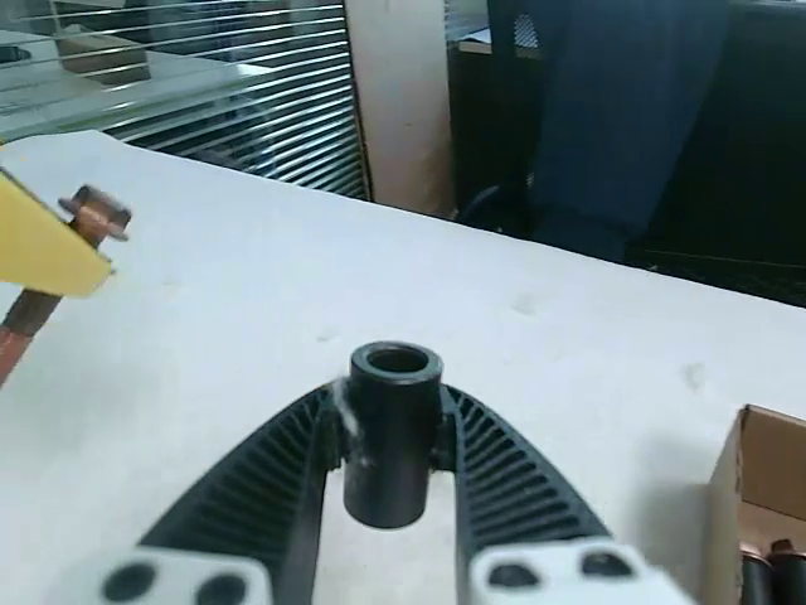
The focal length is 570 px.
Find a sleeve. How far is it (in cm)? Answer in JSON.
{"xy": [392, 435], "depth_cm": 11.8}
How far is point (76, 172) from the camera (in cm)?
59.5
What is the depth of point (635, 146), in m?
0.441
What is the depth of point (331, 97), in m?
1.103
